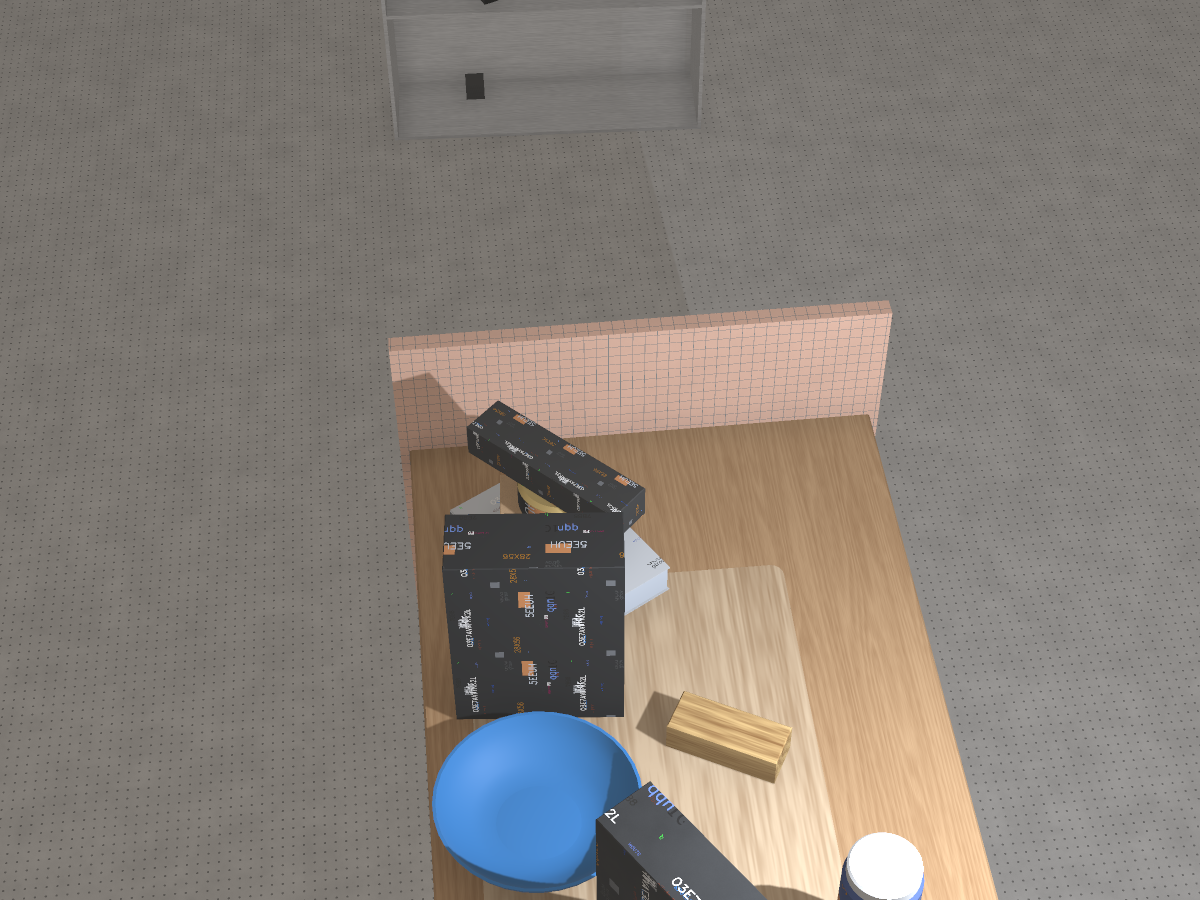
Camera distance of the block @ x=728, y=737?
a. 11.9 m b. 1.9 m c. 3.5 m d. 6.4 m
b
Camera distance of the bowl @ x=530, y=799?
a. 2.9 m b. 1.9 m c. 1.2 m
b
Camera distance of the spot at pixel x=1104, y=185?
a. 5.7 m b. 3.6 m c. 1.5 m d. 2.3 m
b
Camera distance of the box @ x=536, y=613?
a. 2.6 m b. 1.8 m
b
Camera distance of the spot at pixel x=431, y=510?
a. 0.4 m b. 4.7 m c. 1.0 m d. 2.1 m
d
Camera distance of the spot at pixel x=573, y=545?
a. 3.3 m b. 1.0 m c. 5.9 m d. 1.8 m
d
From where this photo was taken, how far away is the spot at pixel x=419, y=830?
a. 1.4 m b. 2.7 m c. 10.2 m d. 5.3 m
b
